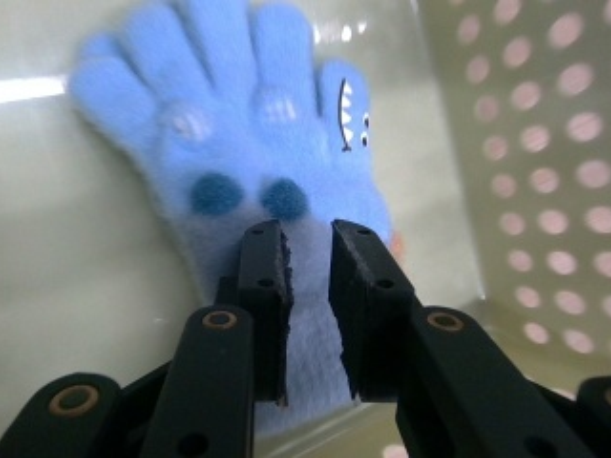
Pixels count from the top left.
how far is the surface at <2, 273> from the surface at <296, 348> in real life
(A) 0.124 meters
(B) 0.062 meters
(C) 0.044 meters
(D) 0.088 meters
D
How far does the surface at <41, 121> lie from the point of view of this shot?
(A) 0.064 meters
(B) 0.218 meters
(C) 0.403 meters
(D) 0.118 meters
D
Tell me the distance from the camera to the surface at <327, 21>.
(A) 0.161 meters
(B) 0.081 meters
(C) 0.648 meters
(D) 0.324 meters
A
